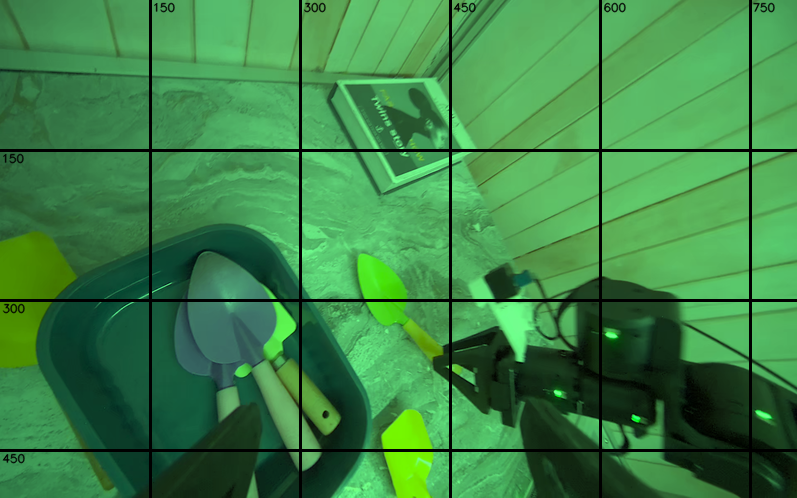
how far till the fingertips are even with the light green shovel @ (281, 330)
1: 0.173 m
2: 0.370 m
1: 0.173 m
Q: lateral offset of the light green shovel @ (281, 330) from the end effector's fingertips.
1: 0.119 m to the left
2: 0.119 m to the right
1: 0.119 m to the left
